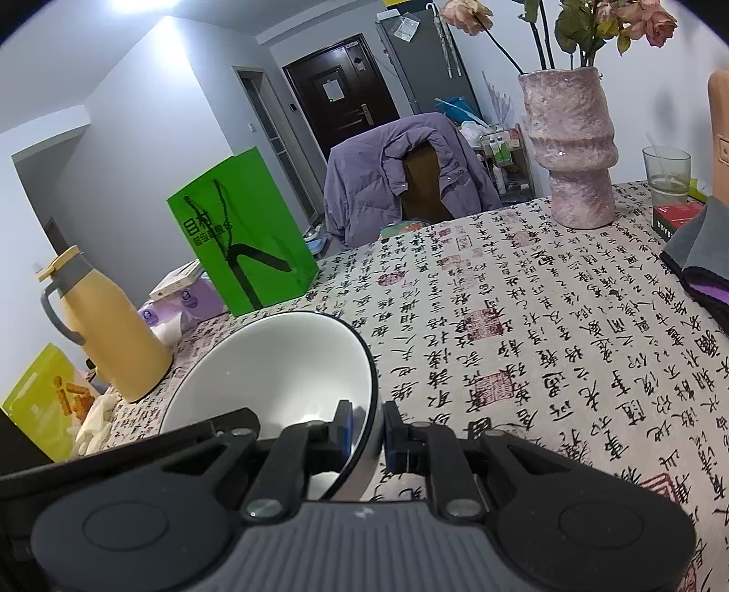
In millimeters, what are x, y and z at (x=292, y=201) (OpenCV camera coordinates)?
(-766, -1347, 3345)

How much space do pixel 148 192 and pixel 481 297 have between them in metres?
3.39

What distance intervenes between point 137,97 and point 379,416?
3536mm

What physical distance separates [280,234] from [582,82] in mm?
536

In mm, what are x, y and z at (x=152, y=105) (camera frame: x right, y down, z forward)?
(-1888, -1990, 2067)

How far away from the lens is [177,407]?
0.487 feet

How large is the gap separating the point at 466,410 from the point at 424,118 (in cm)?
106.1

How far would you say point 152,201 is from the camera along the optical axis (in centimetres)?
264.5

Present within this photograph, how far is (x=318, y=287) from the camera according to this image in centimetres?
60.1

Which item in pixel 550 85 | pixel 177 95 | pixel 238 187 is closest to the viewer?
pixel 550 85

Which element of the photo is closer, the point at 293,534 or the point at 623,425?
the point at 293,534

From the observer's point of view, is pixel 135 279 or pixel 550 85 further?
pixel 135 279

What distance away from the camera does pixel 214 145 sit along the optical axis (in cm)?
233.8

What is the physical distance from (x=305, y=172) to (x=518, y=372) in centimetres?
422.7

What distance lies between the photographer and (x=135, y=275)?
10.427ft

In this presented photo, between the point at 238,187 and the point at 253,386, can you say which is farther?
the point at 238,187

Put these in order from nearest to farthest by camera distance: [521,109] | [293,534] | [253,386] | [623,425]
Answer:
[293,534] < [253,386] < [623,425] < [521,109]

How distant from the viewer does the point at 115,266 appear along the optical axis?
122.99 inches

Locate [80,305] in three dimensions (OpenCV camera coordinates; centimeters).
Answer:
(-50.5, -4.2, 44.3)

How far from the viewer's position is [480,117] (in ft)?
7.64

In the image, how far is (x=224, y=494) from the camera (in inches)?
2.52

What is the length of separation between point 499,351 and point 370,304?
21.7cm

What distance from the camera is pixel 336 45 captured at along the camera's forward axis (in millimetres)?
3358
